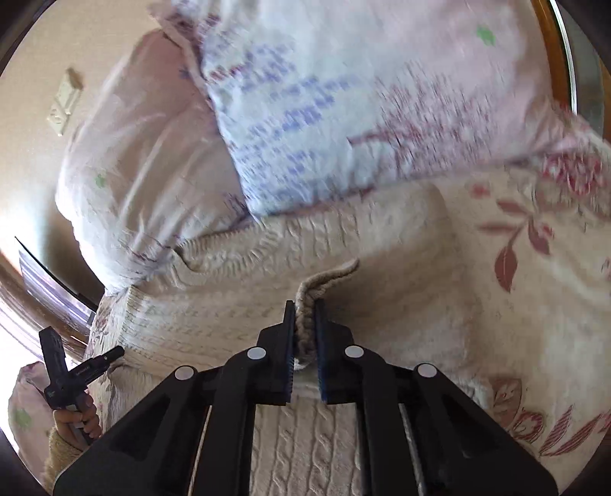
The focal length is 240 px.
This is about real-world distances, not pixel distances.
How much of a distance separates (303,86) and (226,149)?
14.1cm

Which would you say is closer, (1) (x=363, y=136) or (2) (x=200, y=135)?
(1) (x=363, y=136)

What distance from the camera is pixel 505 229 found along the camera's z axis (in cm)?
13.3

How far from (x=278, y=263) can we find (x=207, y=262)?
0.432 feet

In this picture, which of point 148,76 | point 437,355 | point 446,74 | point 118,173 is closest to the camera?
point 437,355

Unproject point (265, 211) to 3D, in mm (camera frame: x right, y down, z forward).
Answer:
(-47, -43, 275)

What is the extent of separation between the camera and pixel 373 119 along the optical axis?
0.556 feet

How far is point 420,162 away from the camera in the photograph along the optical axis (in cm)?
18.6

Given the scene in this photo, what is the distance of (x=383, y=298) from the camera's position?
0.139 metres

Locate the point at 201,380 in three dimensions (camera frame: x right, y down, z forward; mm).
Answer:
(-36, 46, 66)

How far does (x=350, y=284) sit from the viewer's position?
0.508 feet

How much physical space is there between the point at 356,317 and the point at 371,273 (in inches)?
1.23

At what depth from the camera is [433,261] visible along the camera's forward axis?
13.0cm

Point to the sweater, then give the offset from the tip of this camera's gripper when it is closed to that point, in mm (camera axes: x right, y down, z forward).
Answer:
(267,305), offset (-33, 14, 69)

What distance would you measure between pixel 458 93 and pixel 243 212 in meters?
0.287

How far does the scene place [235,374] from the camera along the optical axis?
0.066 metres

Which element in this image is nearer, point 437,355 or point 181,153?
point 437,355

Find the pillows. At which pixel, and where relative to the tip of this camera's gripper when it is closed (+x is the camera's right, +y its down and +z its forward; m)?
[306, 115], offset (0.000, -0.155, 0.057)

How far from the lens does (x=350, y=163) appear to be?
20.2 cm
